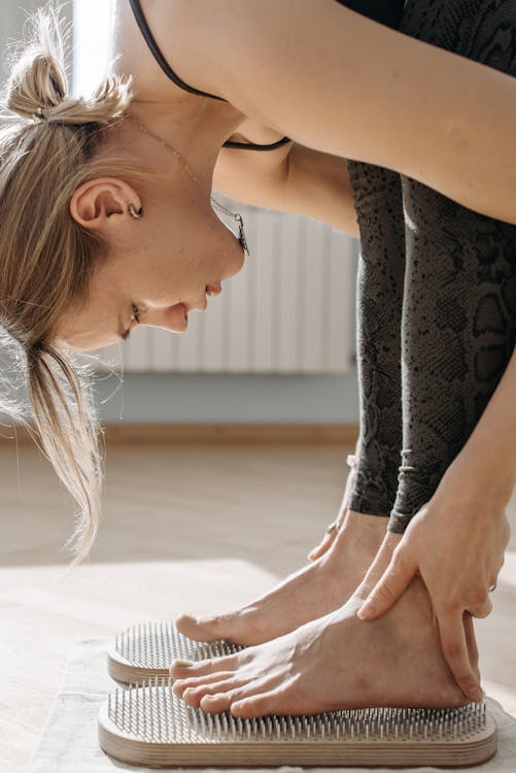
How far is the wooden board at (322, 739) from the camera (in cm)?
78.6
